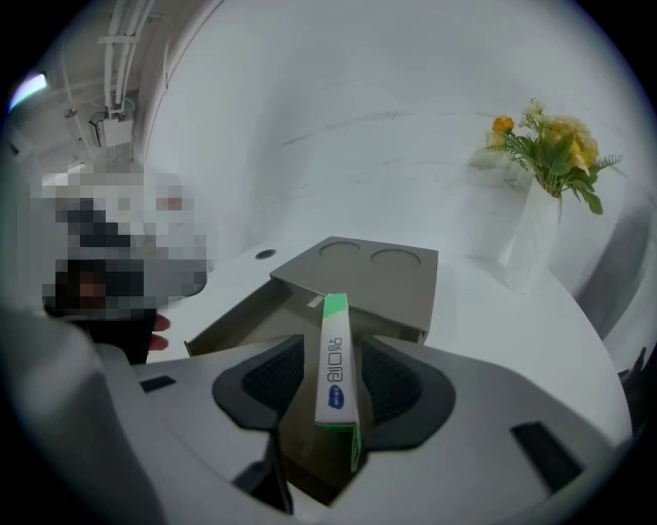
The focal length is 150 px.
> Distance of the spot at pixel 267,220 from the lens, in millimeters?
Around 519 millimeters.
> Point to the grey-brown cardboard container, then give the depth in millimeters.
381,269, 212 millimeters
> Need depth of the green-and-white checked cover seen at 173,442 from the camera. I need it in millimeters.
There isn't a green-and-white checked cover in this view.
